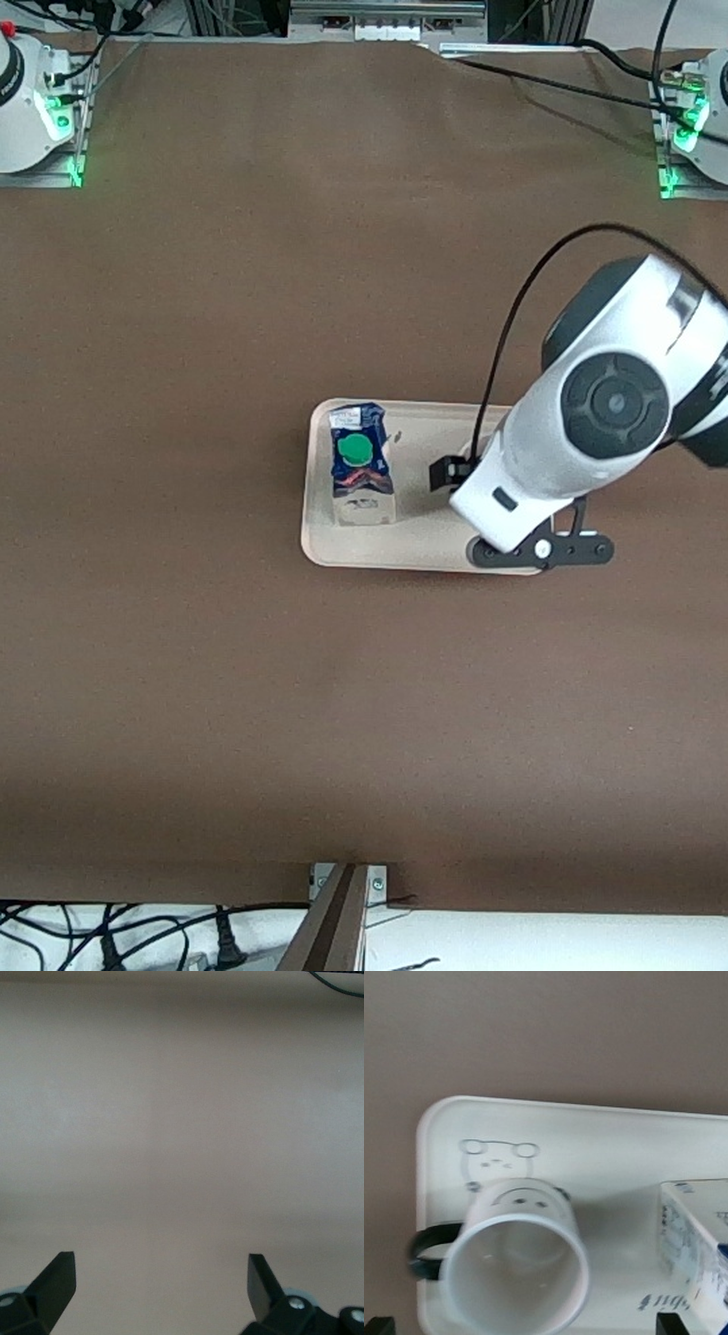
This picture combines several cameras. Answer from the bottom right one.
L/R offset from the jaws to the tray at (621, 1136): right by 6.1 cm
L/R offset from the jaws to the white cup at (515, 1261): left by 2.4 cm
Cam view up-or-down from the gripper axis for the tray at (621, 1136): up
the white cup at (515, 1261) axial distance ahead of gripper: 20.4 cm
